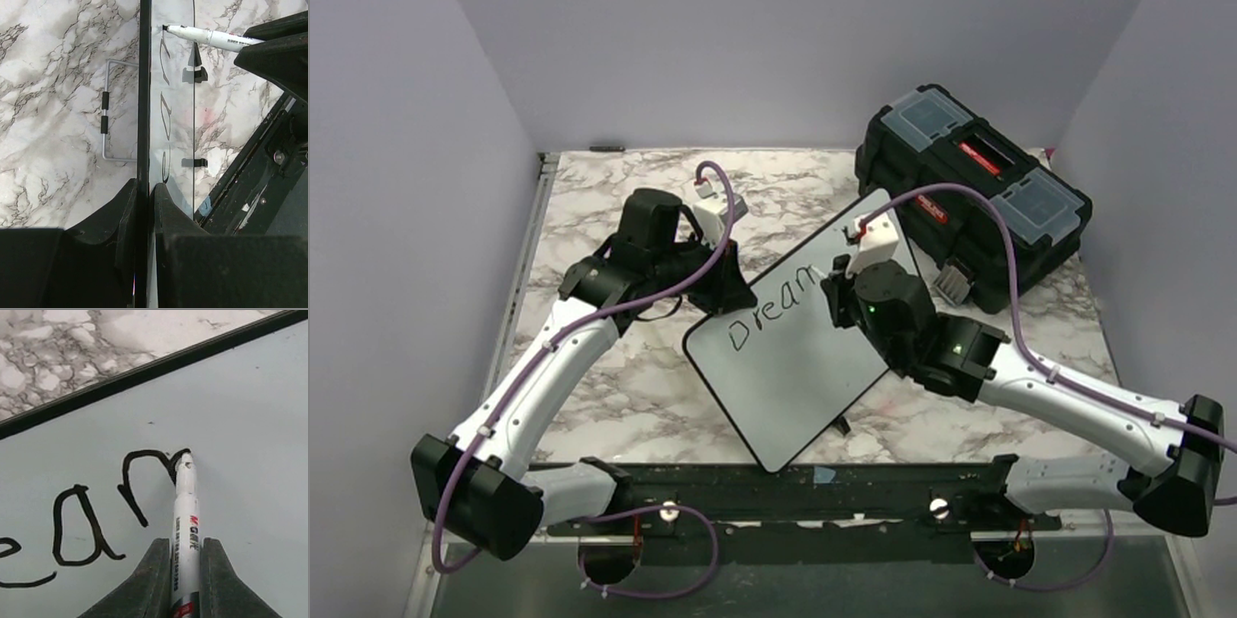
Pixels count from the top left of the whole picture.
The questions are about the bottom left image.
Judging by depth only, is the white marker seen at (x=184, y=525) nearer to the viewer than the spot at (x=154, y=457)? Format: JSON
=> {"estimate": true}
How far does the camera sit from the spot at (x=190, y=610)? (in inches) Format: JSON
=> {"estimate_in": 4}
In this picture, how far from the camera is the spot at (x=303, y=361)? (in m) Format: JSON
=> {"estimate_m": 0.18}
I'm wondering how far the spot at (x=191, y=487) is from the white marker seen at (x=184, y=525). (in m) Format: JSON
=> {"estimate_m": 0.02}
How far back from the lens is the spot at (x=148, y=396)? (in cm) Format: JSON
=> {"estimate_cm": 18}
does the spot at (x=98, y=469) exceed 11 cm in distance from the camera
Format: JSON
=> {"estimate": true}
